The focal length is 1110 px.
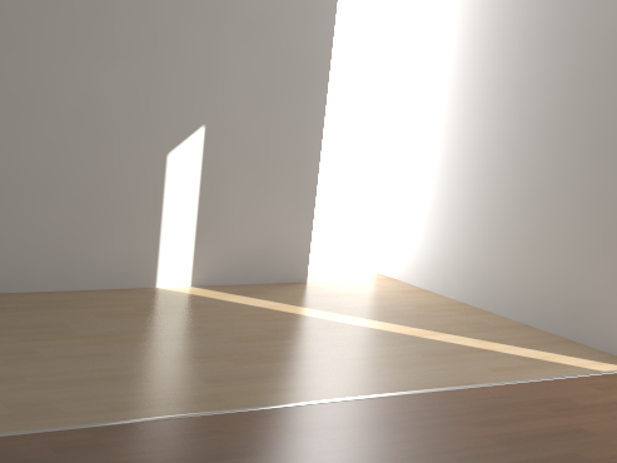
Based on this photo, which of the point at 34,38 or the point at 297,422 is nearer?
the point at 297,422

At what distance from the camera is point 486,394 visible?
16.1 feet

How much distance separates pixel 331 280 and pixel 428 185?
85 centimetres

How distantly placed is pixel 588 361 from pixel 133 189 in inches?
99.9

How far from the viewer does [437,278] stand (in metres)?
6.97

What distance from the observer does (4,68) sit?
5.50 m

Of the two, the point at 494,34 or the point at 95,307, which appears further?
the point at 494,34

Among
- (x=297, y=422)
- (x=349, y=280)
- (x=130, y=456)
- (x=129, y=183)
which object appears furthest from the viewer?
(x=349, y=280)

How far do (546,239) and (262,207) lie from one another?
1.61m

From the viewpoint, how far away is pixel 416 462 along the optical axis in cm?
398

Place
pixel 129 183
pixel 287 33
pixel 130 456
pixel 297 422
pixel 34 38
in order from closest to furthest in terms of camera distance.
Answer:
pixel 130 456
pixel 297 422
pixel 34 38
pixel 129 183
pixel 287 33

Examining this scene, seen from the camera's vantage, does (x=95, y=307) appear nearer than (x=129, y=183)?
Yes

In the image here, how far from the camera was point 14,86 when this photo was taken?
5.55 meters

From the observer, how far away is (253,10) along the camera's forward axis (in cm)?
629

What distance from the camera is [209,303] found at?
6025 millimetres

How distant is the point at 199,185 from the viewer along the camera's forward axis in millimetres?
6300

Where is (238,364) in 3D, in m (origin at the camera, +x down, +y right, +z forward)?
(0.59, -0.31, 4.92)

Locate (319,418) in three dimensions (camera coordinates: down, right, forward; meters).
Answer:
(0.73, 0.04, 4.33)

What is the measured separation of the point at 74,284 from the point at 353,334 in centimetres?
154

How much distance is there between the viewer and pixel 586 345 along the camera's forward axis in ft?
19.8

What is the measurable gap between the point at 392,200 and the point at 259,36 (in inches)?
61.3

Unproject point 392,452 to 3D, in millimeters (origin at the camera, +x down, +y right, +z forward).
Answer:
(798, 299, 4048)

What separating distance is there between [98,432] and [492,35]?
12.3 feet
